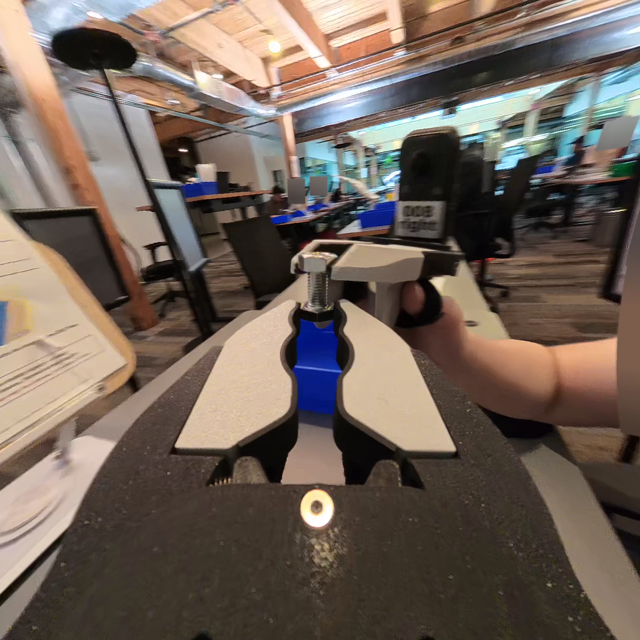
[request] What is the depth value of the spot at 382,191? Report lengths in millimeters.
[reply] ~4921mm
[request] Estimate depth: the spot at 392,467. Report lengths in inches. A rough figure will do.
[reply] ~2in
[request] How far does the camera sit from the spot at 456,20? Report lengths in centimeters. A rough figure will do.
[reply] ~427cm
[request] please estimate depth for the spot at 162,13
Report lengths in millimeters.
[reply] ~3112mm
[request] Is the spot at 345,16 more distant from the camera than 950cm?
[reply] no
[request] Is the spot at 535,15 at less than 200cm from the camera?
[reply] no
